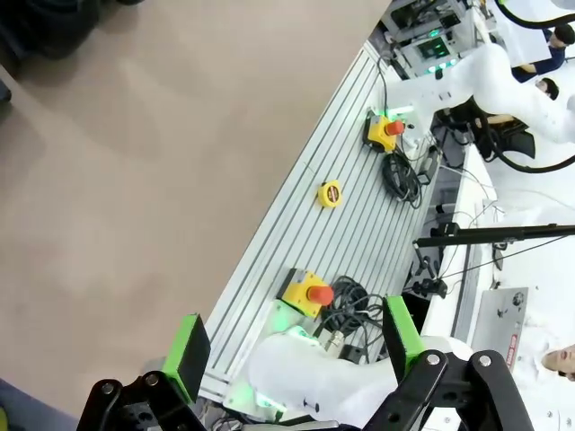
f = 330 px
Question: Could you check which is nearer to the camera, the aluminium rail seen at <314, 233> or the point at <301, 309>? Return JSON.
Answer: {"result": "point at <301, 309>"}

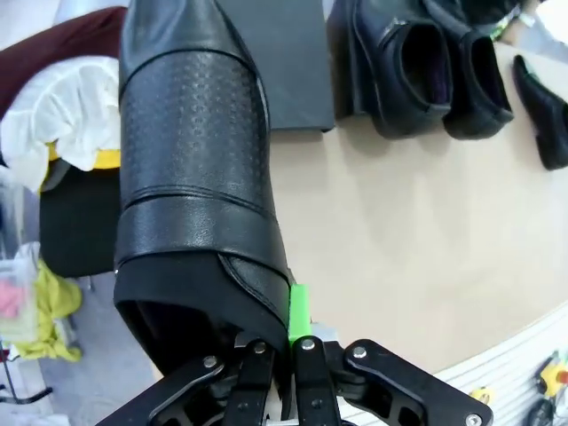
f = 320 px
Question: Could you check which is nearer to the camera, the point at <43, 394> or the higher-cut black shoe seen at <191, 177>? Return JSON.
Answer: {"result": "higher-cut black shoe seen at <191, 177>"}

